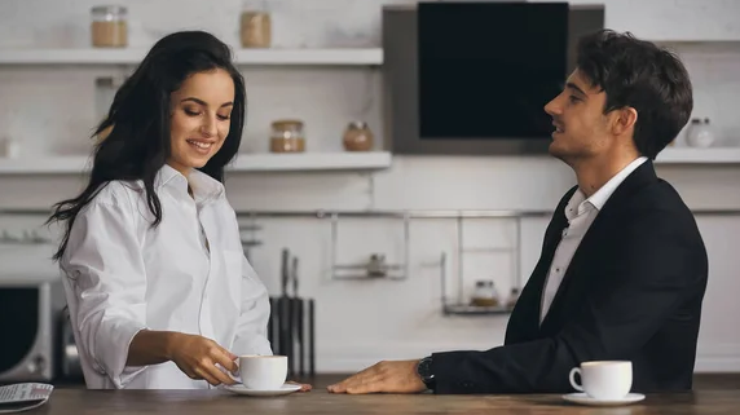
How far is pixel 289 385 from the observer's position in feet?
6.77

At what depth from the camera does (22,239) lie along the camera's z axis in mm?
4451

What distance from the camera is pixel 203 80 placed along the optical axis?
8.23 feet

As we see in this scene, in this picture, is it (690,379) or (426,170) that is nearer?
(690,379)

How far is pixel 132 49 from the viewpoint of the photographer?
4.22 metres

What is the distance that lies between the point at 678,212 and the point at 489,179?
2.21 m

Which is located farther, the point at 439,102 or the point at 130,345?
the point at 439,102

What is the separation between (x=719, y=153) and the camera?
14.2ft

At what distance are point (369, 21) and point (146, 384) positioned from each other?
2276 millimetres

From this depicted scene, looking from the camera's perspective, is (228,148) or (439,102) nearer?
(228,148)

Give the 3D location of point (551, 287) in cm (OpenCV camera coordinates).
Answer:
(33, 15, 243)

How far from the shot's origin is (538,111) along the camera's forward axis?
431cm

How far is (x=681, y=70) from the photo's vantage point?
2.50 m

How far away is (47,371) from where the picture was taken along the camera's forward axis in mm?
3980

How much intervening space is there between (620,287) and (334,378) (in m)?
2.08

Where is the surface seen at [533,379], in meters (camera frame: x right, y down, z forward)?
(0.27, 0.28, 2.18)

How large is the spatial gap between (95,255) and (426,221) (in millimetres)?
2247

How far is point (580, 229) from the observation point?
2468 mm

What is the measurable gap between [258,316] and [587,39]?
0.85 meters

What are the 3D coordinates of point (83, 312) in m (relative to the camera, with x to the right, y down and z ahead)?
(-0.51, 0.19, 2.36)

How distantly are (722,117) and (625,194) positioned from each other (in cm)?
227
